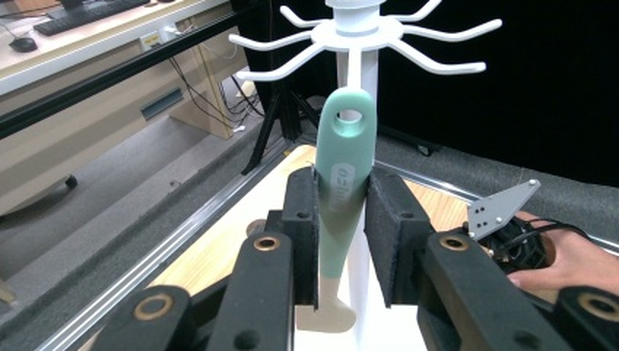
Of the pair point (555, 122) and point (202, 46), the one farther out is point (202, 46).
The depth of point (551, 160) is 117.3 cm.
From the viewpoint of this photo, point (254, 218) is 61.4 cm away.
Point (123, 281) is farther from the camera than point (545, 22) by 30.8 cm.
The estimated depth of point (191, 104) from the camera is 179.4 cm.
